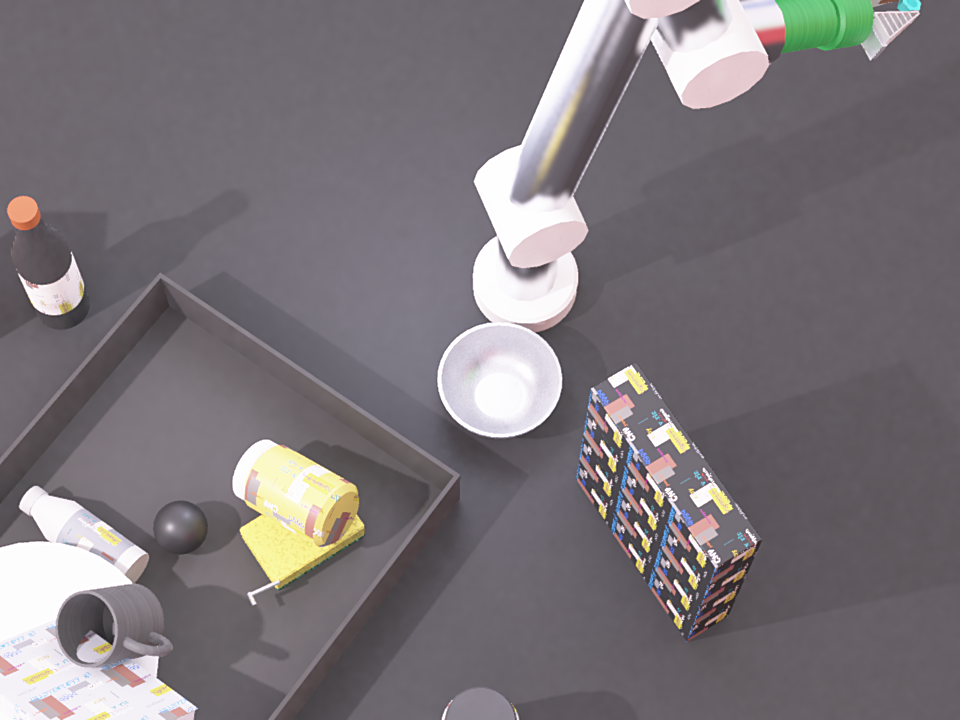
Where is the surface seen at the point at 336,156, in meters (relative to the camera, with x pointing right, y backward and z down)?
(-0.166, -2.336, -0.235)

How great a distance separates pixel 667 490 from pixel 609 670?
0.924 ft

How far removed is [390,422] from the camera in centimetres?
220.7

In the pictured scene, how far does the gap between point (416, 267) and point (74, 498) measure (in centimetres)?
45.7

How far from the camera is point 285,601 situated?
6.963 feet

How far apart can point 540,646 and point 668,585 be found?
0.504 ft

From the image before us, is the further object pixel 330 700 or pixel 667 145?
pixel 667 145

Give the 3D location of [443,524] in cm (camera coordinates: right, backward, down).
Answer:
(-3.9, -216.1, 17.6)

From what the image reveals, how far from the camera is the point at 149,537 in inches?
84.58

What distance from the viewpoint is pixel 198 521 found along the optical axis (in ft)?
6.911

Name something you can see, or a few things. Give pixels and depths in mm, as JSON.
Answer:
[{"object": "bottle", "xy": [83, 531], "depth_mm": 2099}]

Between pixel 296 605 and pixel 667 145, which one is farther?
pixel 667 145

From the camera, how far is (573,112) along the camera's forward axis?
1.892 m

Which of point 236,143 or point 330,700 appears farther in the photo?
point 236,143

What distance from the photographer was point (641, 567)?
2.124 metres

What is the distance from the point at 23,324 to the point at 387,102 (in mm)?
491

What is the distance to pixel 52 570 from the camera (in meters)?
2.072

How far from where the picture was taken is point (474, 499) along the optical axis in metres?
2.173
